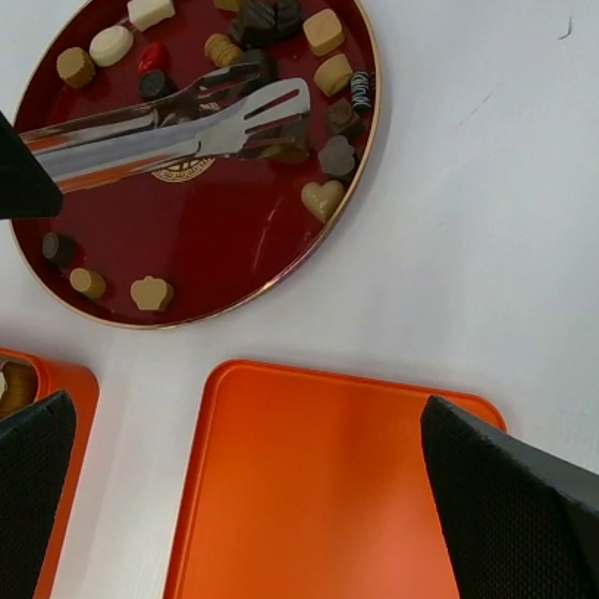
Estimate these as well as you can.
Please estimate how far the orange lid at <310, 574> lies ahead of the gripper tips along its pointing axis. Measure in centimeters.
Something like 2.8 cm.
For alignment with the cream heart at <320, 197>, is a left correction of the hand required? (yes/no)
no
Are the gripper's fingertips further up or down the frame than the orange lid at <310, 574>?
The gripper's fingertips are further up in the frame.
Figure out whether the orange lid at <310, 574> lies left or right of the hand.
From what I can see, right.
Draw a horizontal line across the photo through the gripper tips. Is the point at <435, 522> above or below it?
In the photo, the point at <435, 522> is below the gripper tips.
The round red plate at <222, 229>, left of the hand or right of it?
Looks like left.
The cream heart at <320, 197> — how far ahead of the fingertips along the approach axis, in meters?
0.223 m ahead.
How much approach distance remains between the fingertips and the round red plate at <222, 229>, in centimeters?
23.3 cm from the fingertips.
